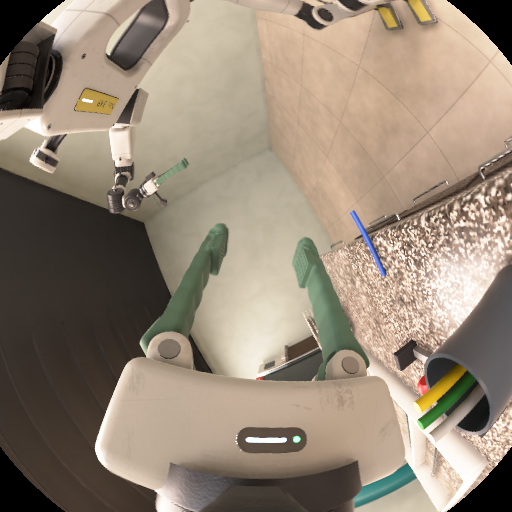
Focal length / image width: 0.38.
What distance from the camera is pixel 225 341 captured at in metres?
3.31

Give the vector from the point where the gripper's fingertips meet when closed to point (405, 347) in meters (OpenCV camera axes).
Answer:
(0.327, 0.212, 0.126)

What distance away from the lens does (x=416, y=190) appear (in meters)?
0.92

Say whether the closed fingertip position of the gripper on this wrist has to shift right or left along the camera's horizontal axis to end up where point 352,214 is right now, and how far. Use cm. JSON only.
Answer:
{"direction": "right", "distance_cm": 19.8}

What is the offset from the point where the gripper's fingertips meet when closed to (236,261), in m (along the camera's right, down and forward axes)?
(-0.351, 0.106, 3.218)

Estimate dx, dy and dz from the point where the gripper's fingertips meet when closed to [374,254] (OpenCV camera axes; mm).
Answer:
(243, 5, 174)

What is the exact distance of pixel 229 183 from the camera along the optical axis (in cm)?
352.9

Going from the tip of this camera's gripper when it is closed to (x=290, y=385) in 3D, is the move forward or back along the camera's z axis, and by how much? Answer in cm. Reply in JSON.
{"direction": "back", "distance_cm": 12.5}

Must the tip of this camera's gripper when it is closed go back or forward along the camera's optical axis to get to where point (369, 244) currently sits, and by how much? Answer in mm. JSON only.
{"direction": "forward", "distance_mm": 177}

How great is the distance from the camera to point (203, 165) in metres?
3.09

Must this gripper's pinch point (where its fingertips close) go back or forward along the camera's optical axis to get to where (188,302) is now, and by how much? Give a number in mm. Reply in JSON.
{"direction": "back", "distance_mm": 85}

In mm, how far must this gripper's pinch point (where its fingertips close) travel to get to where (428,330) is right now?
362

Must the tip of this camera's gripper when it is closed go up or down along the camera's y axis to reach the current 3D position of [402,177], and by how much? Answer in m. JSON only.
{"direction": "up", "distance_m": 0.536}

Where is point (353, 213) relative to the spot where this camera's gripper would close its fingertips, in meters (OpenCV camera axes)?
(0.199, -0.081, 0.185)

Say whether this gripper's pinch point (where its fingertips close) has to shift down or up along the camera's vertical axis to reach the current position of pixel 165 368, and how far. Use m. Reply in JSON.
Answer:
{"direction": "down", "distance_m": 0.044}

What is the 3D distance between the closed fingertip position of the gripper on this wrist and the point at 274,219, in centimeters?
327.7

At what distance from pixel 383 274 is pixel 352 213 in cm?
14.6

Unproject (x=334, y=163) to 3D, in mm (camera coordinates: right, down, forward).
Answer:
(838, -988, 1775)
